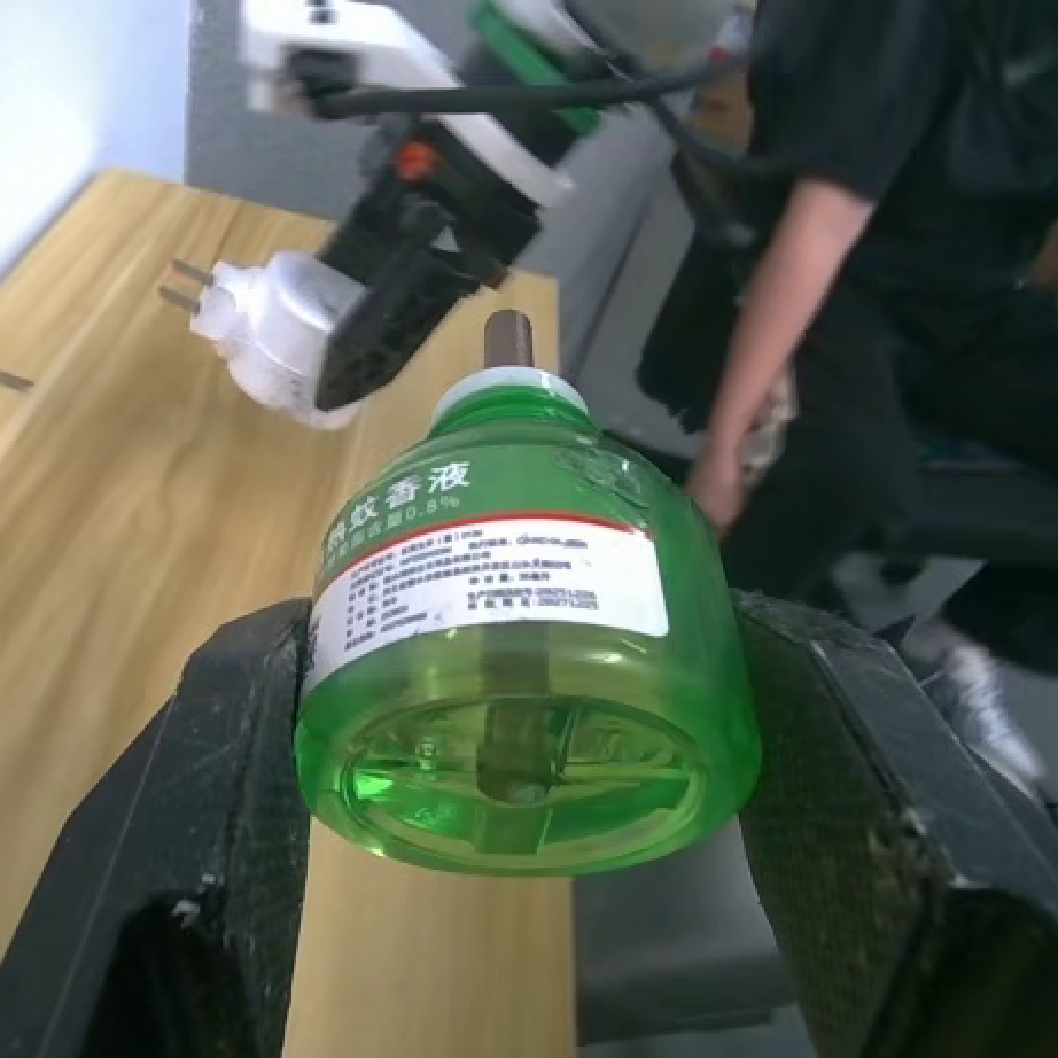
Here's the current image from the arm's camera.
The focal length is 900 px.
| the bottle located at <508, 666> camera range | 2.8 inches |
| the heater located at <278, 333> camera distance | 12.2 inches |
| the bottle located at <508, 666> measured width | 1.9 inches |
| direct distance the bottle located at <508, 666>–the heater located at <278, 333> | 10.2 inches |
